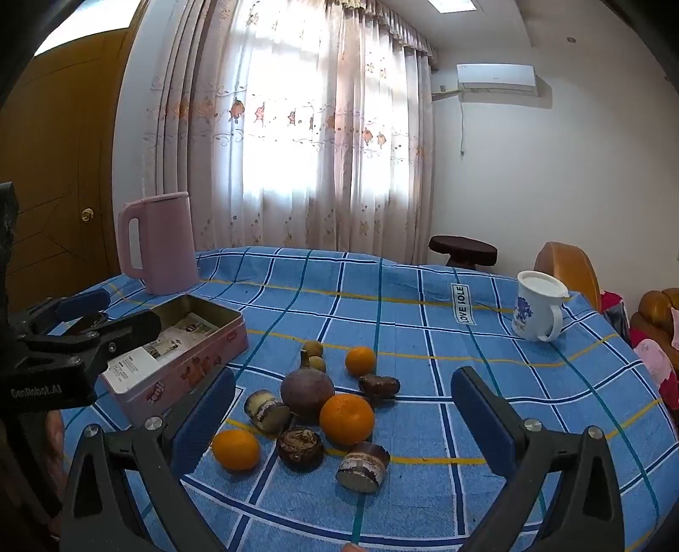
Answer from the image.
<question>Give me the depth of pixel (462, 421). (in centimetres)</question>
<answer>21.6</answer>
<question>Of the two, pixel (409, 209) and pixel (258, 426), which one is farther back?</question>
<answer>pixel (409, 209)</answer>
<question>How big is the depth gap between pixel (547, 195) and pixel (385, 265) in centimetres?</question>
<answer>115.7</answer>
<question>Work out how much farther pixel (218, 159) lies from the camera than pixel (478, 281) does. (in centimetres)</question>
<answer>53.3</answer>
